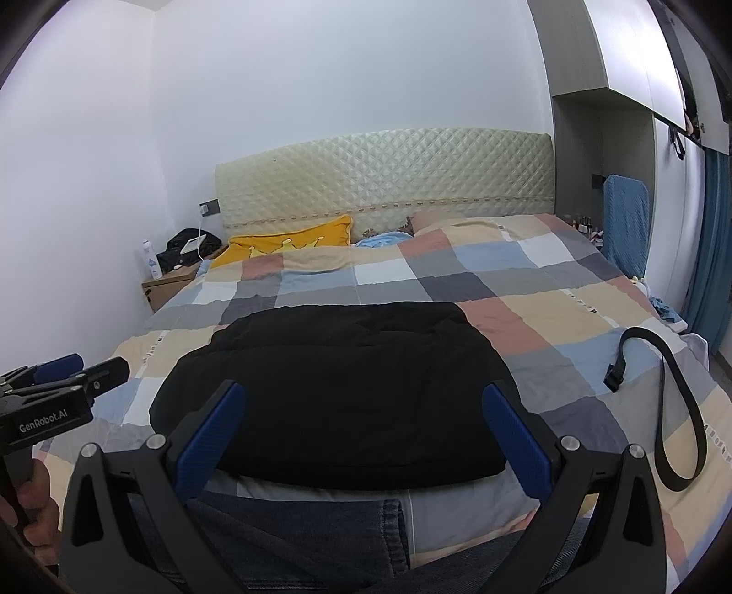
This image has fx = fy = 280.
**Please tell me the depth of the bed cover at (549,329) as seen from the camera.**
Somewhere near 553 mm.

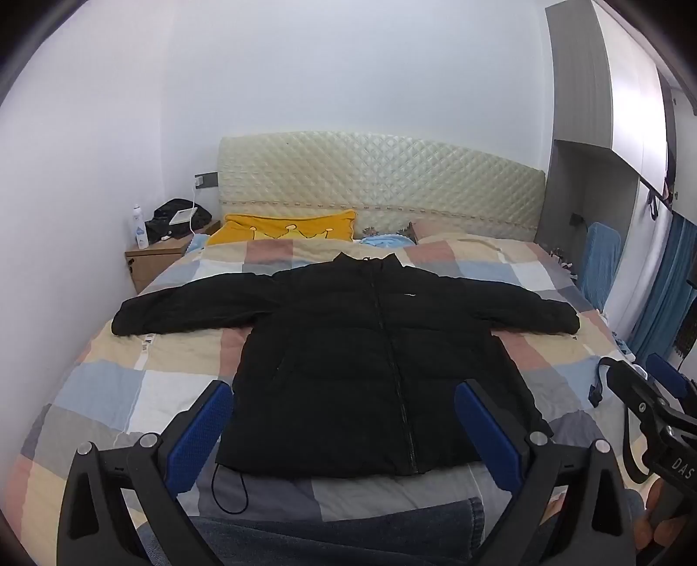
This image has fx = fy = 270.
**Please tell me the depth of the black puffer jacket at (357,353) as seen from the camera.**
Somewhere near 516 mm.

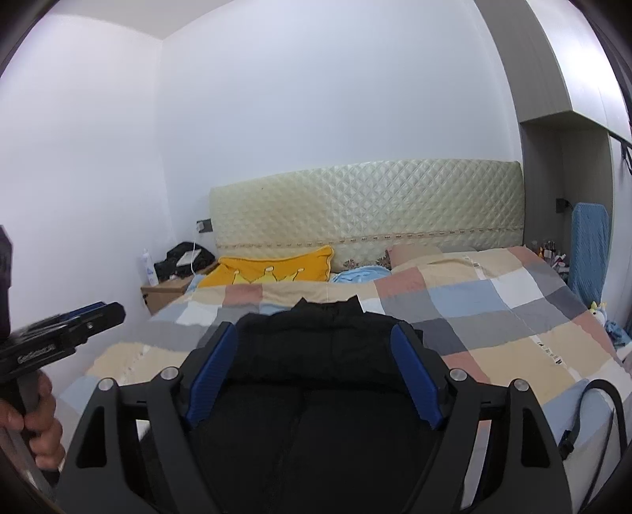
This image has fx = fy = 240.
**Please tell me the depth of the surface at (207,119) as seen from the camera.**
Somewhere near 1247 mm.

